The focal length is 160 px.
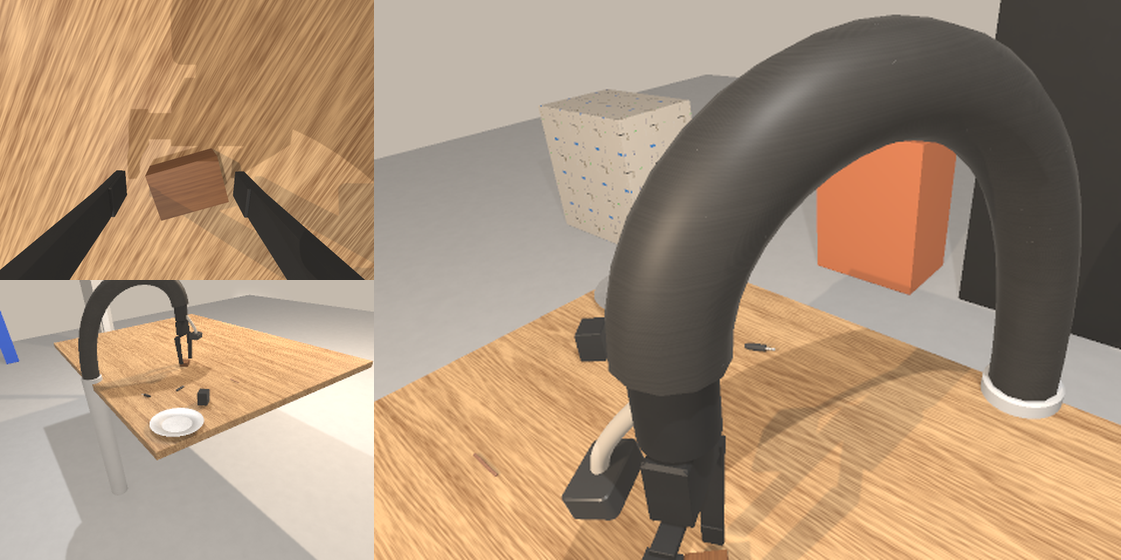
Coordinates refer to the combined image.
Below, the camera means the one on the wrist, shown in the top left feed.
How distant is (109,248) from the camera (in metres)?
0.15

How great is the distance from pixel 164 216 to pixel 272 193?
3.82 inches

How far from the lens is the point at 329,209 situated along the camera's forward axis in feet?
0.51

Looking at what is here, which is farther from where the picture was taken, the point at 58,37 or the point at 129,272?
the point at 129,272

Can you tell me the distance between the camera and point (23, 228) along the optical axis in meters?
0.14

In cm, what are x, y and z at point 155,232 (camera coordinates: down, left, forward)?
(8.5, 2.9, 14.9)

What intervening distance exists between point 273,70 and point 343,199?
0.14 meters

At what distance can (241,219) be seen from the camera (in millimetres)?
151

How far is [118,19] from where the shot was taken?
110 millimetres

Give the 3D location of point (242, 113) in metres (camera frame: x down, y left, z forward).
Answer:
(-0.021, -0.044, 0.130)

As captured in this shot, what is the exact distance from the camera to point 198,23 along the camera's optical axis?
11.4cm

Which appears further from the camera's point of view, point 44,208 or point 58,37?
point 44,208

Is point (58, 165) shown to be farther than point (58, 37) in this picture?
Yes

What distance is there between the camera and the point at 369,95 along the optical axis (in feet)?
0.44

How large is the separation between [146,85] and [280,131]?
0.12m

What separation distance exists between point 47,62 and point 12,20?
0.109 ft

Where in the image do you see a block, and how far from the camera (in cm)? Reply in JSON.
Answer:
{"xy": [187, 184], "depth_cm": 11.9}

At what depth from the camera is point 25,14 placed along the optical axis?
0.11 meters
